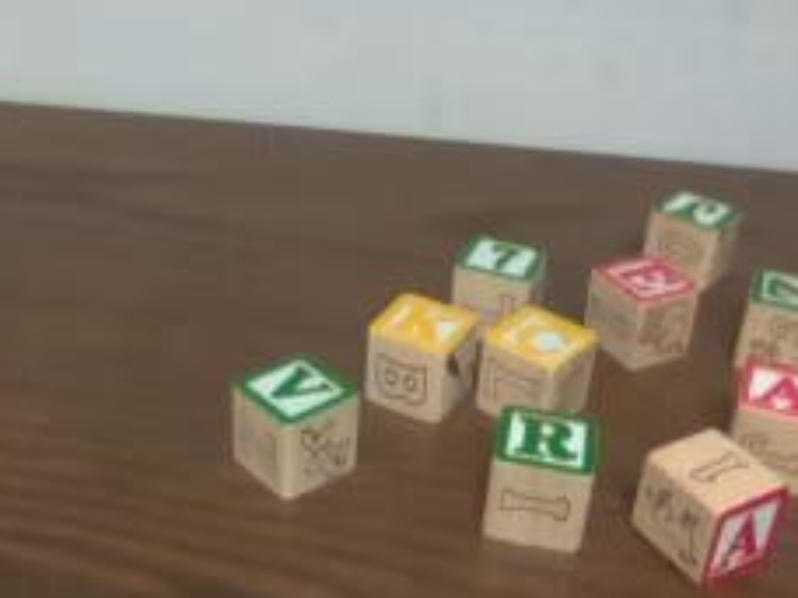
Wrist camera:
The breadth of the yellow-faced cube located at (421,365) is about 1.5 in.
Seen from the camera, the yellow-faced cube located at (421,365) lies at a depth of 15.3 in.
